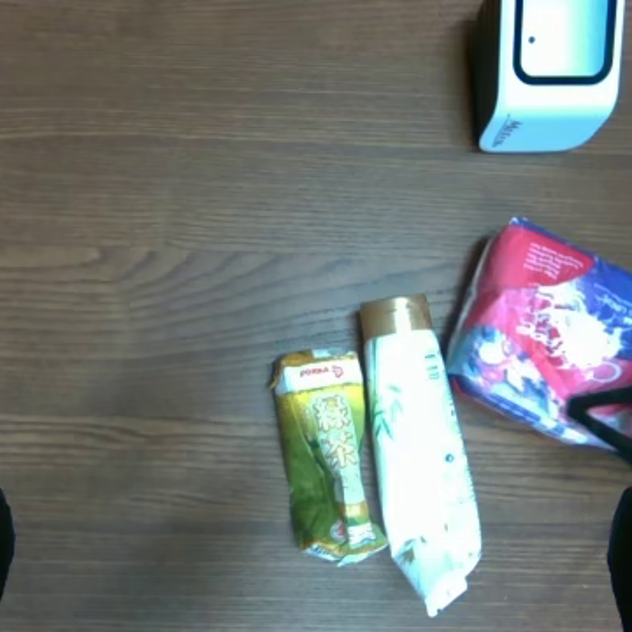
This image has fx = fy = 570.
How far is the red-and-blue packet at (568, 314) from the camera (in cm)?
38.7
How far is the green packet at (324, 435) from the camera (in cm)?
36.0
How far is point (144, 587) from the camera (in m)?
0.387
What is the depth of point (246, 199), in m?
0.434
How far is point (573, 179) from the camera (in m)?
0.457
